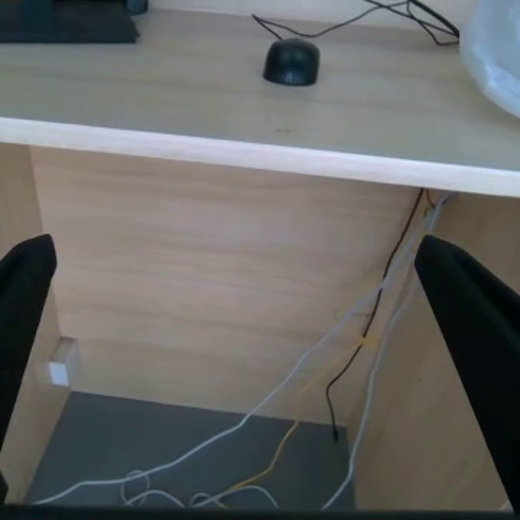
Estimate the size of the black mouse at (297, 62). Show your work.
Real span ≈ 4.7 cm
Edge pixels: (266, 62), (318, 62)
Span in pixels = 318 - 266 = 52 px
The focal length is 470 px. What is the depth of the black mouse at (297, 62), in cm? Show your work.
Depth = focal length * real span / span in pixels = 470 * 4.7 / 52 = 42.5 cm
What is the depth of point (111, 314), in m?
1.06
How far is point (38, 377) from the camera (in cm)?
101.8
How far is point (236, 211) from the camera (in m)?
0.86
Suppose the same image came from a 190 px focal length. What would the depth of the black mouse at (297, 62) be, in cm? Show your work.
Depth = focal length * real span / span in pixels = 190 * 4.7 / 52 = 17.2 cm
